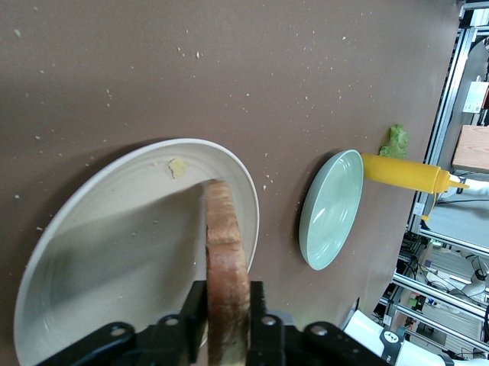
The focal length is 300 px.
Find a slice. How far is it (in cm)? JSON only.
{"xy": [225, 237], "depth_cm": 17.4}
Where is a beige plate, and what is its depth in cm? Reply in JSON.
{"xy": [115, 252], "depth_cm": 20.0}
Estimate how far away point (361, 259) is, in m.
0.812
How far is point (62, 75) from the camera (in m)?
0.158
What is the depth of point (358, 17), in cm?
41.5
